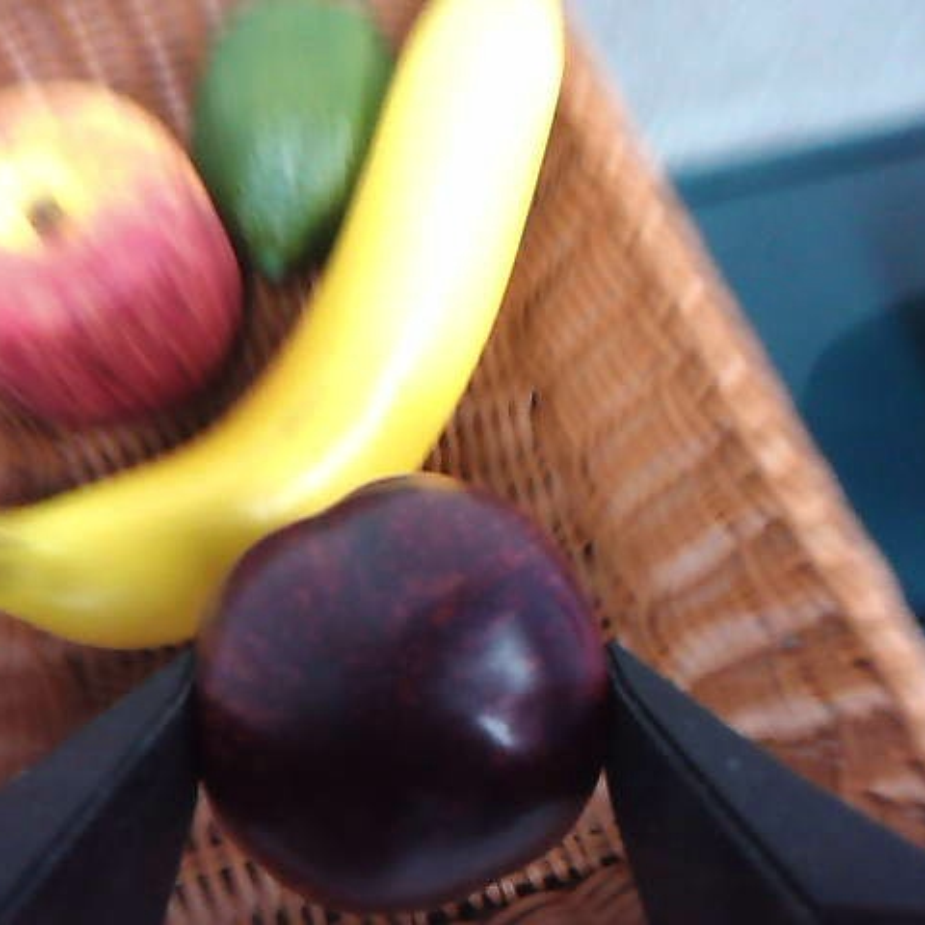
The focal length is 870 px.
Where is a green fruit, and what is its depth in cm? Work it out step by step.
Location: (286, 128)
Endpoints: (196, 103), (362, 158)
Size in pixels = √((362 − 196)² + (158 − 103)²) = 175 px
Real size ≈ 4.4 cm
Depth = focal length × real size ÷ size in pixels = 870 × 4.4 ÷ 175 = 21.9 cm
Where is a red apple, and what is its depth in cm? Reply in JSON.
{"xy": [64, 253], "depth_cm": 17.9}
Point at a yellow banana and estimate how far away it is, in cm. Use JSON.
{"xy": [355, 365], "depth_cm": 19.3}
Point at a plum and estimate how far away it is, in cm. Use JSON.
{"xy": [403, 692], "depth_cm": 9.4}
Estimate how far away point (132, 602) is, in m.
0.17
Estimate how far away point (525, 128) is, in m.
0.20
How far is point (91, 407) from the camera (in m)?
0.19
